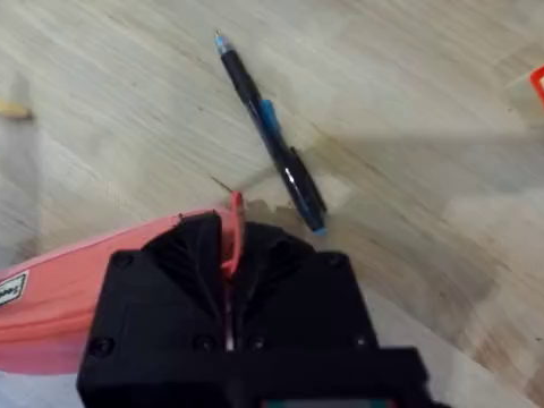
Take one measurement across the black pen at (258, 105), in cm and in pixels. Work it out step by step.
Actual size ≈ 14.2 cm
Edges: (223, 37), (324, 231)
Size in pixels = sqrt((324 - 223)^2 + (231 - 37)^2) = 219 px
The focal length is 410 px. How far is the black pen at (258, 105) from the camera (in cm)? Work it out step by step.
Depth = focal length * actual size / size in pixels = 410 * 14.2 / 219 = 26.6 cm
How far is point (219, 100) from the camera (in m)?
0.278
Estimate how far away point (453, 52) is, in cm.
24.5
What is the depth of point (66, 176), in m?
0.307
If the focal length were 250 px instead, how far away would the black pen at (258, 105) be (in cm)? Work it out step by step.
Depth = focal length * actual size / size in pixels = 250 * 14.2 / 219 = 16.2 cm
